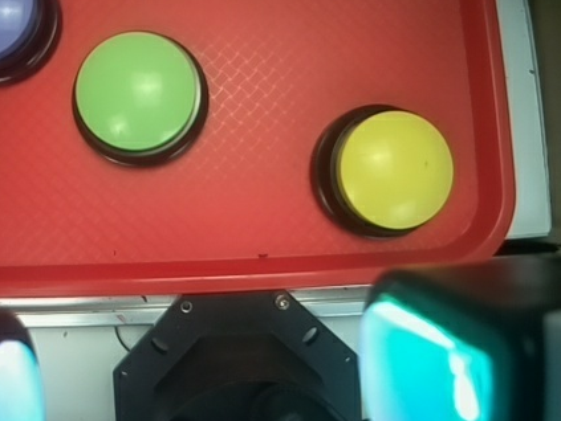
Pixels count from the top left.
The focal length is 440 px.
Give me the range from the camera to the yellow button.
26.8 cm
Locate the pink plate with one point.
Not found
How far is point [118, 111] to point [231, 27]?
10.1 cm
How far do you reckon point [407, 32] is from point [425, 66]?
2.7 cm
